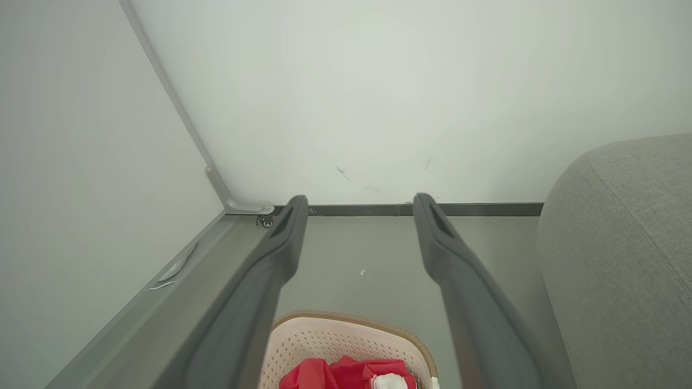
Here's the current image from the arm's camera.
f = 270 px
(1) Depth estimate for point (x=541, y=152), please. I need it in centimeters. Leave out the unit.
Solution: 62.5
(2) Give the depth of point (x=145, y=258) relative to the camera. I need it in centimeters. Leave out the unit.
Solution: 73.1
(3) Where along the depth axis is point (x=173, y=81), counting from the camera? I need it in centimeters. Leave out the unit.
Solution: 80.2
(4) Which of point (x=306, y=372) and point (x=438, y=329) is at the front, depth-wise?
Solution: point (x=306, y=372)
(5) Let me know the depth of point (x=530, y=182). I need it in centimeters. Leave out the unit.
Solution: 67.4
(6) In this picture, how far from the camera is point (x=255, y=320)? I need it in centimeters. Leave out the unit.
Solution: 6.4
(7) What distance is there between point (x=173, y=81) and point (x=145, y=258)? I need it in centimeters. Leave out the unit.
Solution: 52.9
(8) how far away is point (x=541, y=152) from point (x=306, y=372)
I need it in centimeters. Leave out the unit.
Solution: 68.1
